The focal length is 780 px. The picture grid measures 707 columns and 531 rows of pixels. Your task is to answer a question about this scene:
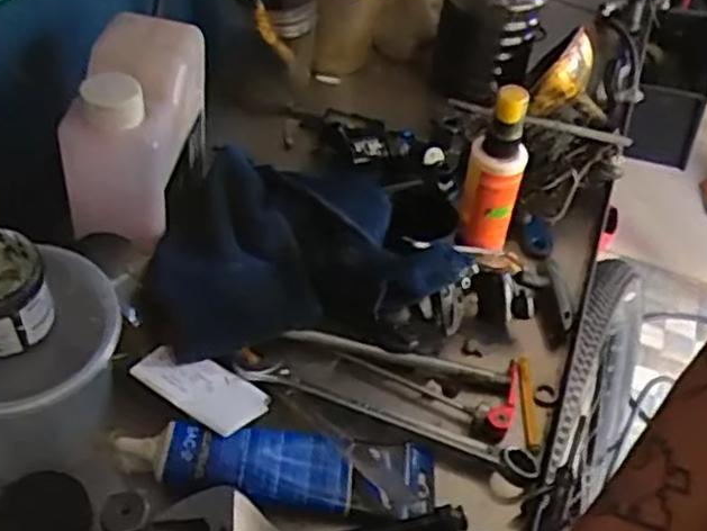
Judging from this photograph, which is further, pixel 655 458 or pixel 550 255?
pixel 550 255

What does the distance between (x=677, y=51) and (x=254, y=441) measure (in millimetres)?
1130

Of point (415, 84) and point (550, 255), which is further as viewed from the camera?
point (415, 84)

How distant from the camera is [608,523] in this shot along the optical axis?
32.8 centimetres

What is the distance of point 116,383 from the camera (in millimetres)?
517

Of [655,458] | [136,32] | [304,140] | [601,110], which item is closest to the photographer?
[655,458]

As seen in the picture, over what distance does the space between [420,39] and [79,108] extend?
0.512 m

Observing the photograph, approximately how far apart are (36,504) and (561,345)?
1.261ft

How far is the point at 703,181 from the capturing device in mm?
2044

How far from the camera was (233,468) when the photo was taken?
484mm

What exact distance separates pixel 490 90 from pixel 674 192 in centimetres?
141.0

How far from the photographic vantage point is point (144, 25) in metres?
0.521

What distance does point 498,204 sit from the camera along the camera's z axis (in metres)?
0.622

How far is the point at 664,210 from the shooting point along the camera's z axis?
206.3 cm

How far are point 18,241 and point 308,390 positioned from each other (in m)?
0.213

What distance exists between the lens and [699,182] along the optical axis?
6.679ft

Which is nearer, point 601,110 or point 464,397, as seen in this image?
point 464,397

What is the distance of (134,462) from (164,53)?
0.266 metres

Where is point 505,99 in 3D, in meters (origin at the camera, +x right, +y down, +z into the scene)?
(0.110, -0.121, 0.563)

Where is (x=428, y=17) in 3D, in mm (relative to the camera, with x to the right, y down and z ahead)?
(84, -276, 863)

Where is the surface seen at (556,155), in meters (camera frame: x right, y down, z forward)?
(0.180, -0.097, 0.686)

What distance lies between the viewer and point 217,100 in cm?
74.1

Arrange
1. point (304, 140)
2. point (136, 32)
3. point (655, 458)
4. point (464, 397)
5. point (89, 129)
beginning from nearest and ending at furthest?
point (655, 458), point (89, 129), point (136, 32), point (464, 397), point (304, 140)
